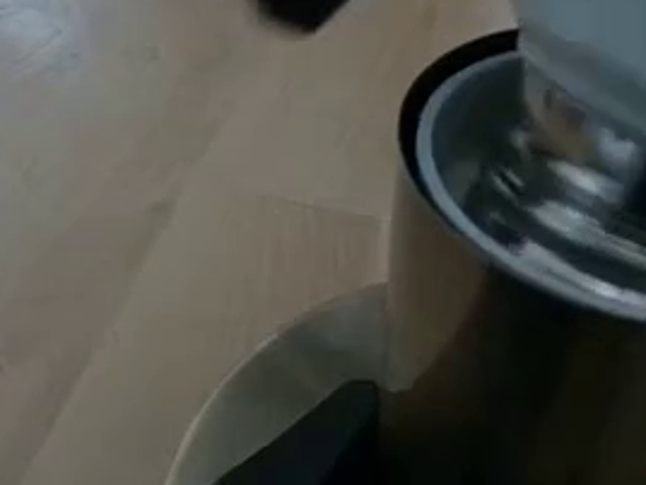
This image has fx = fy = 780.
### From the camera, how far is the spot at pixel <401, 47>? Roughly is fine.
Approx. 9 inches.

### From the camera, how far is the upright brushed-metal socket cylinder at <584, 462>? Roughly is fine.
Approx. 3 inches.

### From the camera, how far is the spot at pixel <280, 124>? Roughly is fine.
Approx. 8 inches.

### From the camera, how far is the spot at pixel <18, 462>? Roughly is fine.
Approx. 5 inches.

### From the camera, how far is the spot at pixel <480, 201>? Roughly is fine.
Approx. 3 inches.

### From the camera, how far is the spot at pixel <642, 469>? Roughly is fine.
Approx. 3 inches.

